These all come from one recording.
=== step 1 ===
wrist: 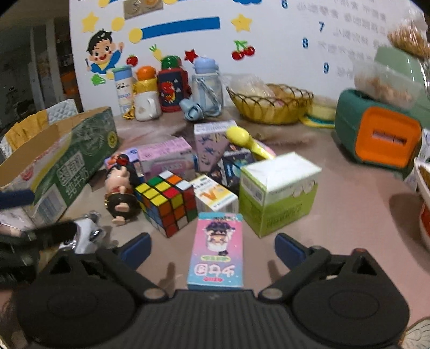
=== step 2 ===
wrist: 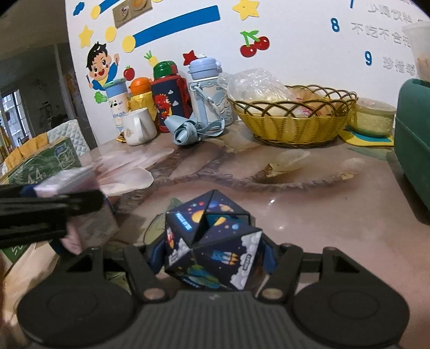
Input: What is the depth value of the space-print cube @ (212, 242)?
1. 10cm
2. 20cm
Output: 1
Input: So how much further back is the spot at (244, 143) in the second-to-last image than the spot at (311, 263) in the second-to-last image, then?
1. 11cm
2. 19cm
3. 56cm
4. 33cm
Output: 2
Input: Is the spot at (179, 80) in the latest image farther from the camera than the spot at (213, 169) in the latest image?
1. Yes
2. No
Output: 1
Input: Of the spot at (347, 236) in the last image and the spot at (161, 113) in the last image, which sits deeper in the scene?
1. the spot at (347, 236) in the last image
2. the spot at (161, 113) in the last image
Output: 2
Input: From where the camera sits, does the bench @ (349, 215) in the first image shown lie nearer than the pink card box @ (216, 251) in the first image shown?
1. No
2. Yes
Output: 1
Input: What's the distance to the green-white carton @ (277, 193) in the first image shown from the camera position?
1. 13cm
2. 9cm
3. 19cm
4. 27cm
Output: 3
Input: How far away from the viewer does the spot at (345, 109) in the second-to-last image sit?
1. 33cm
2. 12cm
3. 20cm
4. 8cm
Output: 1
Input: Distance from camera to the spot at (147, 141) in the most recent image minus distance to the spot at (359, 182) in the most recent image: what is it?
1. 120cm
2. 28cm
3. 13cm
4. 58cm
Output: 2
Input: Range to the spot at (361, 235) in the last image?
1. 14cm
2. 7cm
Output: 1
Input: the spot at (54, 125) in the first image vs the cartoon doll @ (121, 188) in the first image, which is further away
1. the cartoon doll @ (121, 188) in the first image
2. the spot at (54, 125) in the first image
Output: 2
